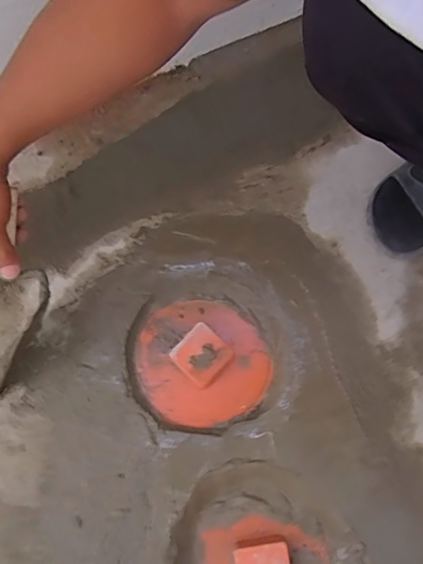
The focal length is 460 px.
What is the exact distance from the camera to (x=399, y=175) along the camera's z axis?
1.876 feet

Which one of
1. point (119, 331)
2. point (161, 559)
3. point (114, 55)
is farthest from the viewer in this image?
point (119, 331)

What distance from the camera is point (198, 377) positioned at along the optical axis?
1.768 feet

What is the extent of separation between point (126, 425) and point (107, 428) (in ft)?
0.070

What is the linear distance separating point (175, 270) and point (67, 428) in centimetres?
22.3

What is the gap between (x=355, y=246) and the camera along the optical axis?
23.28 inches

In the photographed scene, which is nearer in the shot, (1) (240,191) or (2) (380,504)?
(2) (380,504)

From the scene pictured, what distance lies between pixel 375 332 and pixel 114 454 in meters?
0.339

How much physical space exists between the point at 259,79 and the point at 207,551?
0.625 meters

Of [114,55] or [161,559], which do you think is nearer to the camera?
[114,55]

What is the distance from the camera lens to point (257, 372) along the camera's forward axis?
0.560 metres

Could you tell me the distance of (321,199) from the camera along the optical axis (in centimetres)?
60.8

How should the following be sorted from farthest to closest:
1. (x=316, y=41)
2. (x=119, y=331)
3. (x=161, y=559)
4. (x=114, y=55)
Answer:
1. (x=119, y=331)
2. (x=161, y=559)
3. (x=114, y=55)
4. (x=316, y=41)

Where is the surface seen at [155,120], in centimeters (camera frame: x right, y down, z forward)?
(-7.9, -22.8, 65.0)

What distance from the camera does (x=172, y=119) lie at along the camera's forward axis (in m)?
0.656

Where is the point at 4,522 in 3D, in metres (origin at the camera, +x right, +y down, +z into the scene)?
(-0.224, 0.262, 0.511)

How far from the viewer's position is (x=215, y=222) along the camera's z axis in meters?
0.601

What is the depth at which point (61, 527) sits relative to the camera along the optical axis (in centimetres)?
50.8

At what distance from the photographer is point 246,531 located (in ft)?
1.716

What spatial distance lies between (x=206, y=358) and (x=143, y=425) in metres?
0.105

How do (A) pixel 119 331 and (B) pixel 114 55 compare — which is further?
(A) pixel 119 331

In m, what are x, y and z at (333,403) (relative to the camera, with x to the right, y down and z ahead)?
(0.144, 0.142, 0.532)

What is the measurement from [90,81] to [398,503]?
53.1cm
